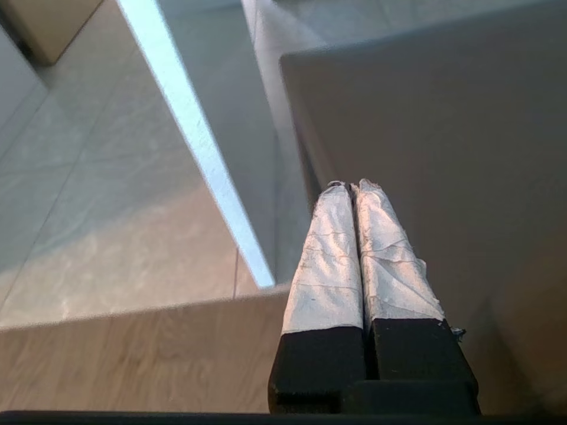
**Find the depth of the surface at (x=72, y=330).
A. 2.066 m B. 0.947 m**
B

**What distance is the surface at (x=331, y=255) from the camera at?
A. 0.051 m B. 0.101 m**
B

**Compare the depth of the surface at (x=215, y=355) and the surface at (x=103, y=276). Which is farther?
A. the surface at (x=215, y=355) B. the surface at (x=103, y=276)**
B

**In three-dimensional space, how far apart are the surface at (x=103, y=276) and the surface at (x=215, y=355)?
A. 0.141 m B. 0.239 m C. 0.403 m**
C

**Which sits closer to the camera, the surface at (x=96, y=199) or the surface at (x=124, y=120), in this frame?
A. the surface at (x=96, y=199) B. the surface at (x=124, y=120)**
A

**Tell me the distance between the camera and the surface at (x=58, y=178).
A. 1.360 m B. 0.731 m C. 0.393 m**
A

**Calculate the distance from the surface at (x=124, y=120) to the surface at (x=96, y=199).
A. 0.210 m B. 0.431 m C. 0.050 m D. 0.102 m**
B

